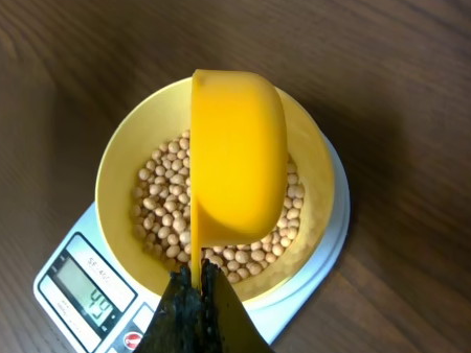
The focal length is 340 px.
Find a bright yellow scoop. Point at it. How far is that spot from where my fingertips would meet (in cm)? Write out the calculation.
Where the fingertips would meet: pixel (187, 303), depth: about 9.5 cm
Bright yellow scoop: pixel (239, 128), depth: about 10.2 cm
Forward = object depth - fingertip depth = 10.2 - 9.5 = 0.7 cm
Right of the fingertips: about 1.5 cm
Down from the fingertips: about -5.0 cm
Total distance = sqrt(forward^2 + right^2 + down^2) = sqrt(0.7^2 + 1.5^2 + (-5.0)^2) = 5.3 cm
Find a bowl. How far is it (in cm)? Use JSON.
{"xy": [155, 122], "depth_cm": 20.1}
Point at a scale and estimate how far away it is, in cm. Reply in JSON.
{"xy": [99, 306], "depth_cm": 23.4}
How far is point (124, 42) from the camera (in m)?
0.320
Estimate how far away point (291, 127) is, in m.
0.171
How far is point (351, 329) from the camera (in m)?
0.206
